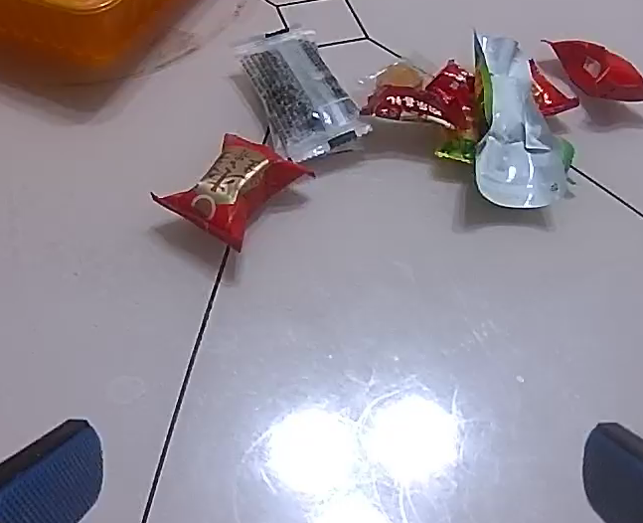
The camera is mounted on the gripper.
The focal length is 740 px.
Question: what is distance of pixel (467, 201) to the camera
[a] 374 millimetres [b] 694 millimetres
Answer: [a] 374 millimetres

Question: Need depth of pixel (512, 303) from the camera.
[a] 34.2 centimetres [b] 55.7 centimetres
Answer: [a] 34.2 centimetres

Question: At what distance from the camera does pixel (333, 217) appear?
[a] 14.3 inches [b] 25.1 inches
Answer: [a] 14.3 inches

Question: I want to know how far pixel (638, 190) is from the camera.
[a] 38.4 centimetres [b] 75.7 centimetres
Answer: [a] 38.4 centimetres

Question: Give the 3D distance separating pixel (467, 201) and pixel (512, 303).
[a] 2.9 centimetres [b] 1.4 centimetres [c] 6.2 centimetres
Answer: [c] 6.2 centimetres

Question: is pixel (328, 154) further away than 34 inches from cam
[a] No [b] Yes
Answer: [a] No

